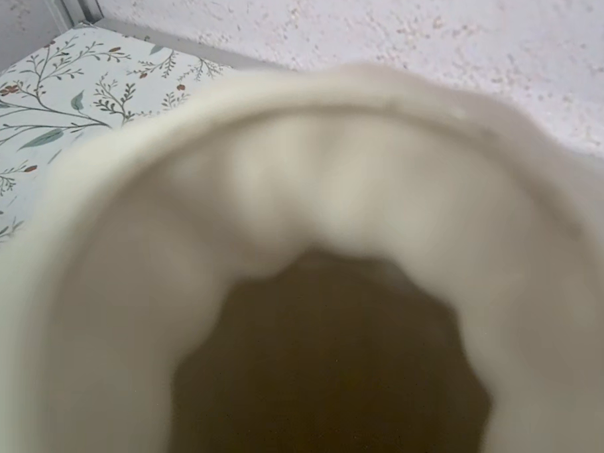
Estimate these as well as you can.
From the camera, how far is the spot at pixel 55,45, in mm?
Roughly 446 mm
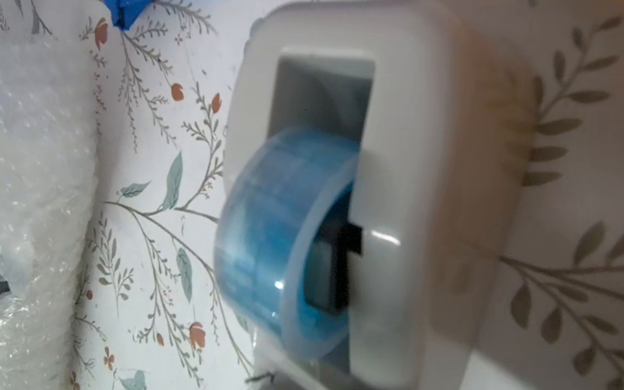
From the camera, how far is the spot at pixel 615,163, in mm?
Roughly 94 mm
